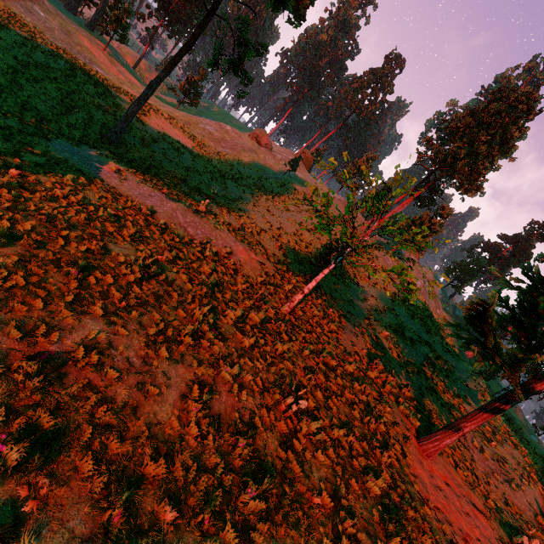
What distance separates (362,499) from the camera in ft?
20.5

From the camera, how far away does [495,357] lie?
7918mm

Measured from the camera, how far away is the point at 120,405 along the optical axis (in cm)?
496

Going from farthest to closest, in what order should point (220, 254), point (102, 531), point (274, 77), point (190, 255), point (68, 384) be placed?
point (274, 77) → point (220, 254) → point (190, 255) → point (68, 384) → point (102, 531)

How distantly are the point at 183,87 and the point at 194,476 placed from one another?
5300cm

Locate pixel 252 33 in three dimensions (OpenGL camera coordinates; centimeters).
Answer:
(-518, 6454, -7362)

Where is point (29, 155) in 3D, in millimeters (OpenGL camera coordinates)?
(-11243, 5375, -12602)

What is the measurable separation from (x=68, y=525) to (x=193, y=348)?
3537 millimetres

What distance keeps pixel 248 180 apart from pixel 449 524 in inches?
1228

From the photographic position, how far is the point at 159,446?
15.8ft

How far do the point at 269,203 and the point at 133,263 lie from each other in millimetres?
20368

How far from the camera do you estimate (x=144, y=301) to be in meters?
7.15

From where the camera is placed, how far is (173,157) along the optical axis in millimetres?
23719

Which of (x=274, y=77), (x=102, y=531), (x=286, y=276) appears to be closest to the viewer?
(x=102, y=531)

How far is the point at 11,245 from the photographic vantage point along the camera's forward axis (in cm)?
657

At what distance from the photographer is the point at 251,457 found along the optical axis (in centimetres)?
560

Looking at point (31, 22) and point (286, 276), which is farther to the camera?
point (31, 22)

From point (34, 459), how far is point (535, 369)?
13302 millimetres

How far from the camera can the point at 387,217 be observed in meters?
37.8

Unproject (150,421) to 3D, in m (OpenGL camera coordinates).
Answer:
(-2.27, -2.80, -5.10)

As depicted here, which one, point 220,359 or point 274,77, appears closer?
point 220,359

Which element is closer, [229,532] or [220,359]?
[229,532]

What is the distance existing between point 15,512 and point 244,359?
462 cm
